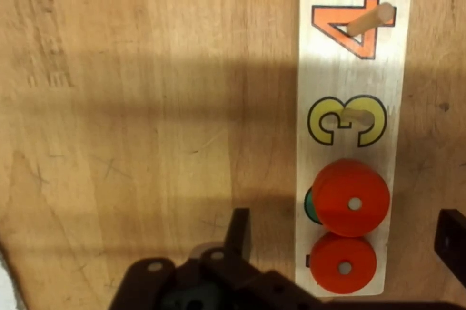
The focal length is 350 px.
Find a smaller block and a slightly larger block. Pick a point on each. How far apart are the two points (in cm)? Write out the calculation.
Smaller block: pixel (336, 280), depth ≈ 19.2 cm
Slightly larger block: pixel (339, 190), depth ≈ 16.8 cm
Difference in the image plane ≈ 5.1 cm
Depth difference = 19.2 - 16.8 = 2.4 cm
Straight-line distance = sqrt(difference in the image plane^2 + depth difference^2) = sqrt(5.1^2 + 2.4^2) = 5.6 cm
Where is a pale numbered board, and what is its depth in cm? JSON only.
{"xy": [349, 78], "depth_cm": 17.6}
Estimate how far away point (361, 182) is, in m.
0.17
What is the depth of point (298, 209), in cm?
19.2
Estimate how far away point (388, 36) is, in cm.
17.2
